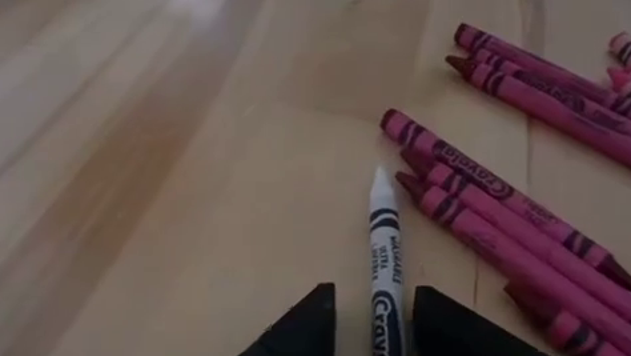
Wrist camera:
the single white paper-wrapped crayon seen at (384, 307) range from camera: 0.11 m
